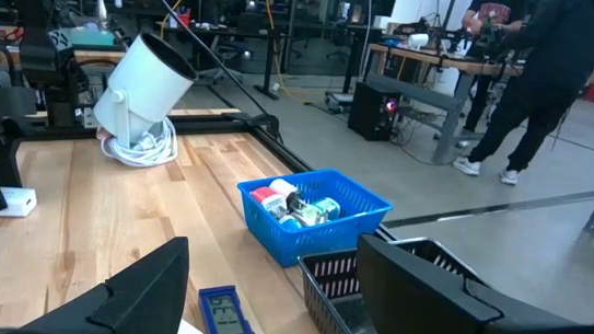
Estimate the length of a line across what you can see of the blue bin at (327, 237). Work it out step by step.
Real size: about 16.1 cm
Edge pixels: (248, 228), (379, 198)
Apparent size = sqrt((379 - 248)^2 + (228 - 198)^2) = 134 px
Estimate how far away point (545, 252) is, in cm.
200.7
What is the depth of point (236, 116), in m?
0.840
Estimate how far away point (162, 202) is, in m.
0.496
